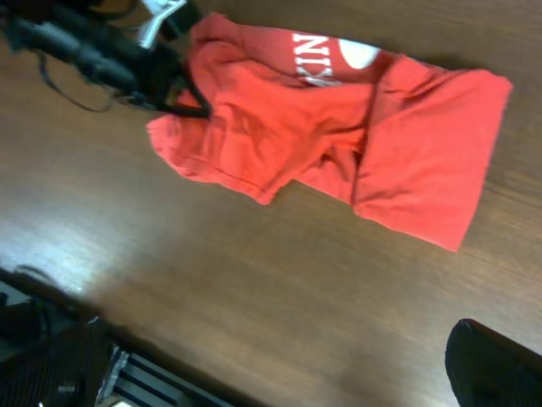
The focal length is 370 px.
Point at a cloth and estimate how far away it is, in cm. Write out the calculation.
Position in the image: (343, 118)
Opposite edges: (204, 95), (487, 165)
Span in pixels = √((487 - 204)² + (165 - 95)²) = 292 px
Actual span ≈ 32.8 cm
Depth = focal length · actual span / span in pixels = 370 · 32.8 / 292 = 41.6 cm
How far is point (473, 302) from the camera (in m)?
0.386
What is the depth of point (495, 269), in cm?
38.5
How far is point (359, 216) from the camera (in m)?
0.421
